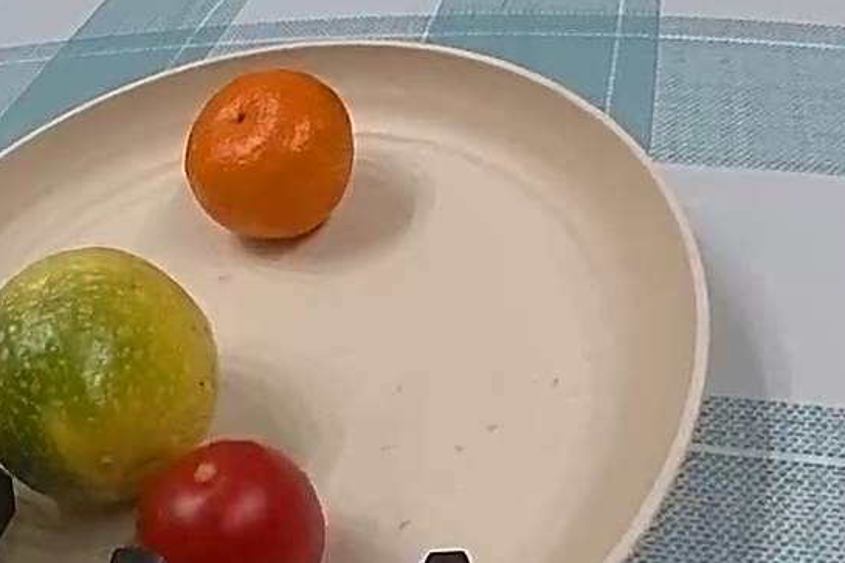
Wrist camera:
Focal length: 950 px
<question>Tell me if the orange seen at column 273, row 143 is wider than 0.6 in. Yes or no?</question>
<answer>Yes</answer>
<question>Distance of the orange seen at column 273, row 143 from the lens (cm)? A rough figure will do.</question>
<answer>21</answer>
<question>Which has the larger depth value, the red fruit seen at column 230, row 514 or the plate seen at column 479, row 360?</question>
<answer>plate</answer>
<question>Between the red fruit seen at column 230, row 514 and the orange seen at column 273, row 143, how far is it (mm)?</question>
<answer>96</answer>
